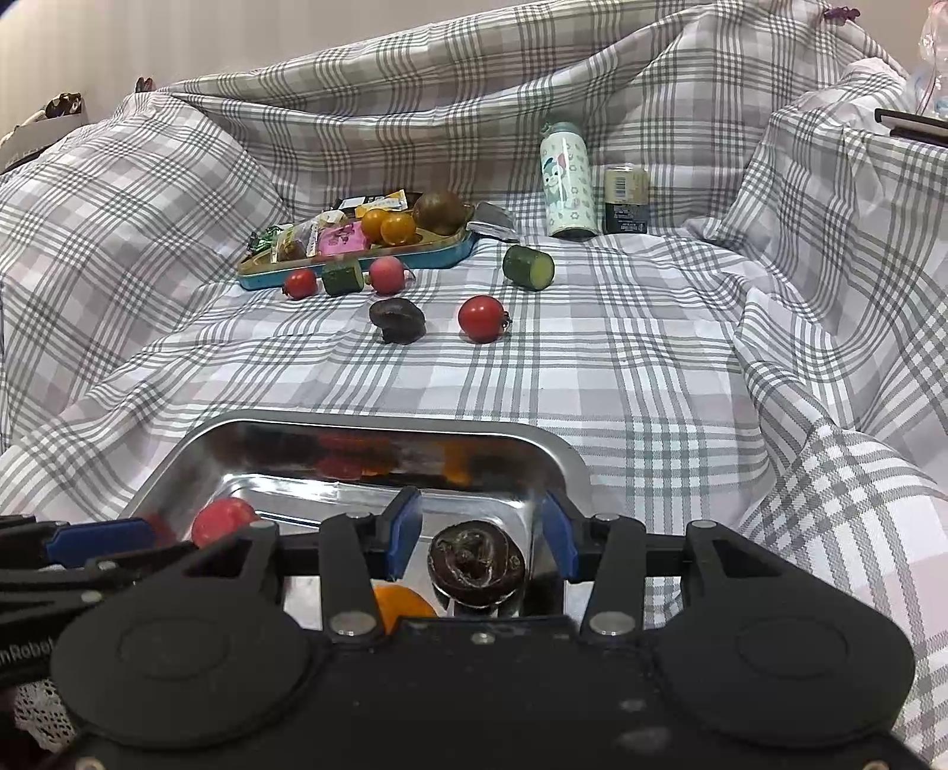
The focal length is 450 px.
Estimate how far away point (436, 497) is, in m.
0.240
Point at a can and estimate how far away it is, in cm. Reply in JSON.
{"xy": [627, 200], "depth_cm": 50.2}
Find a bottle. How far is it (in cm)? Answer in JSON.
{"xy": [567, 181], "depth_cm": 50.6}
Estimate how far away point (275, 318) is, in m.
0.406
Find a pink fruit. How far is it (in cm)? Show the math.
Location: (386, 274)
Opposite edges: (369, 280), (406, 273)
Apparent size = √((406 - 369)² + (280 - 273)²) = 38 px
Actual size ≈ 3.7 cm
Depth = focal length · actual size / apparent size = 450 · 3.7 / 38 = 43.8 cm
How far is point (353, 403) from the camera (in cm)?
28.4
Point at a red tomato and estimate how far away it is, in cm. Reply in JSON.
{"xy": [481, 320], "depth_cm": 32.5}
